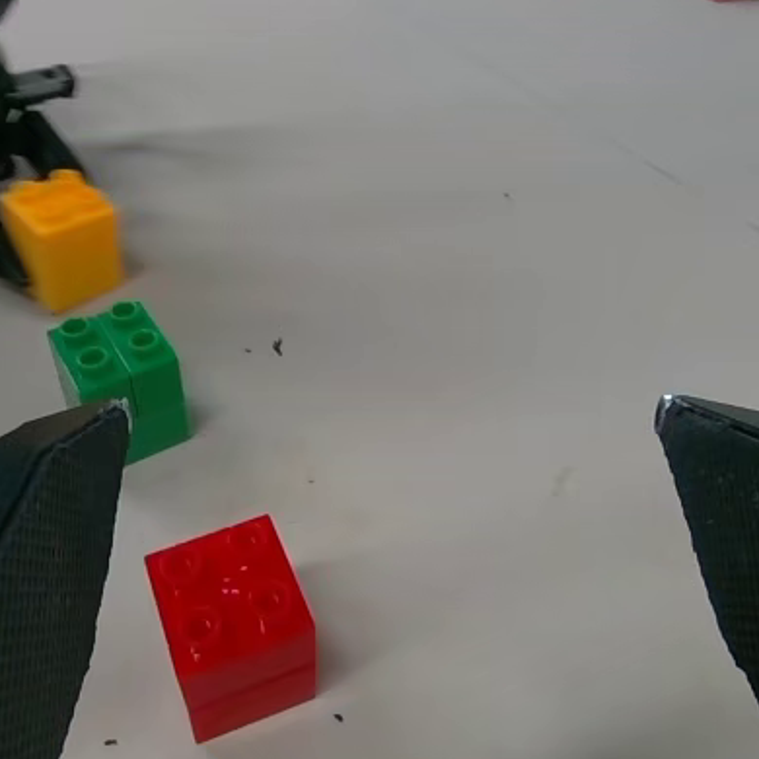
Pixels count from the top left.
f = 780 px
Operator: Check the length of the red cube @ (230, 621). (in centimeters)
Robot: roughly 4.4 cm
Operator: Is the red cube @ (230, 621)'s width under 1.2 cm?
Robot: no
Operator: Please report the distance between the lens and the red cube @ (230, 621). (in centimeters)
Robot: roughly 16.1 cm
